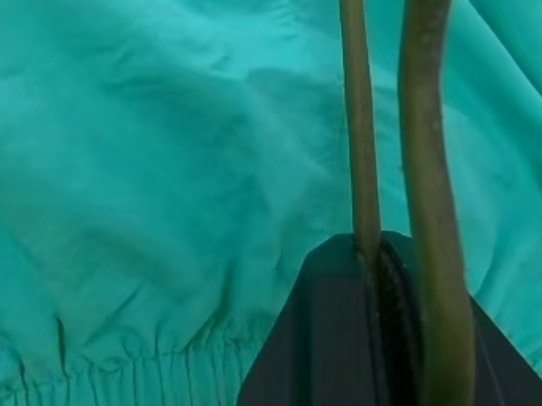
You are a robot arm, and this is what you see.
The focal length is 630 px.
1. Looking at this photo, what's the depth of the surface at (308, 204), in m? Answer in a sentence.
The z-distance from the camera to the surface at (308, 204) is 0.116 metres.
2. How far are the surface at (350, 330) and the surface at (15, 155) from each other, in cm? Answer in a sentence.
A string stretched from the surface at (350, 330) to the surface at (15, 155) would measure 7.0 centimetres.
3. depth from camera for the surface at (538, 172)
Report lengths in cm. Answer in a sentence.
The range from the camera to the surface at (538, 172) is 13.4 centimetres.
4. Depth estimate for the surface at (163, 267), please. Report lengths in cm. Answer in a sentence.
The surface at (163, 267) is at a depth of 11.4 centimetres.
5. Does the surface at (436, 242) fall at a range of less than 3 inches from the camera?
Yes
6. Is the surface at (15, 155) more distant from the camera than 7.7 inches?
No
